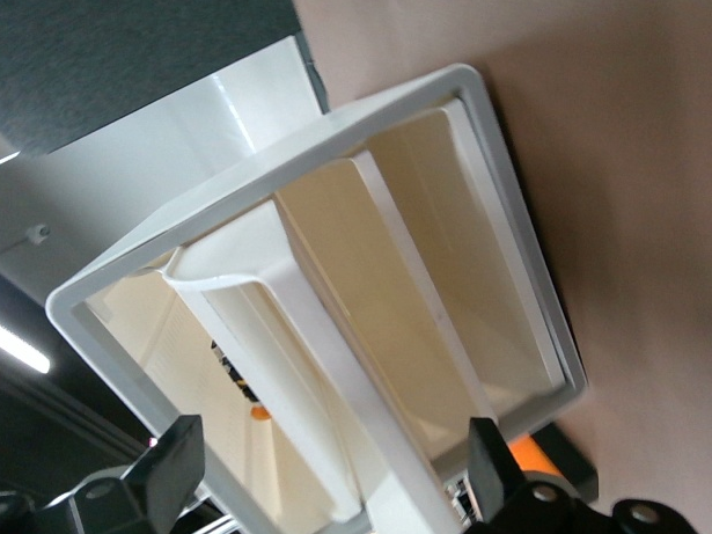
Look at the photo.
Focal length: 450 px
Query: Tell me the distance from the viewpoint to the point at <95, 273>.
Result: 0.254m
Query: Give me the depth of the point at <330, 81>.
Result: 0.655m
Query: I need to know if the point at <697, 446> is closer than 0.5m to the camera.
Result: yes
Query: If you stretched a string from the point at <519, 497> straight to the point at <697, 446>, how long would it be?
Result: 0.244m
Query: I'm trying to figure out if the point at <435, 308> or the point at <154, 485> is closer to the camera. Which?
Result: the point at <154, 485>
